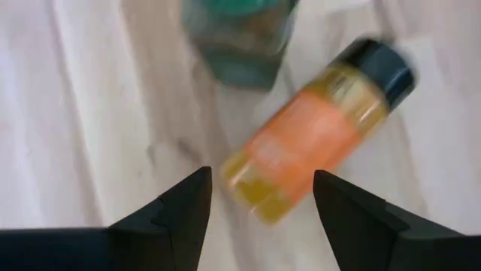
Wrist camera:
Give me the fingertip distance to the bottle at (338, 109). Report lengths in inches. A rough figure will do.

2

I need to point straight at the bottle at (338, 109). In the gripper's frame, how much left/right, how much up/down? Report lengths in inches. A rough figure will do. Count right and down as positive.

1, -1

